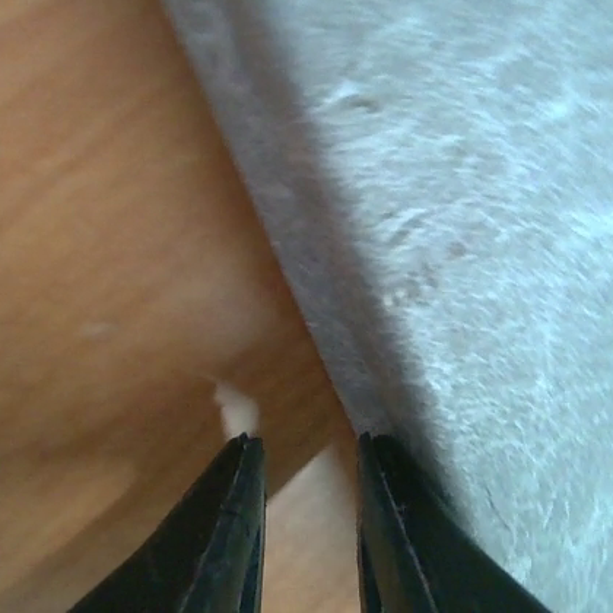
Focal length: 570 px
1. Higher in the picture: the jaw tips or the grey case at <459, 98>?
the grey case at <459, 98>
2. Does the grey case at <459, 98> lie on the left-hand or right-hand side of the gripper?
right
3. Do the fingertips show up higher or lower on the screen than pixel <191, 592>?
higher
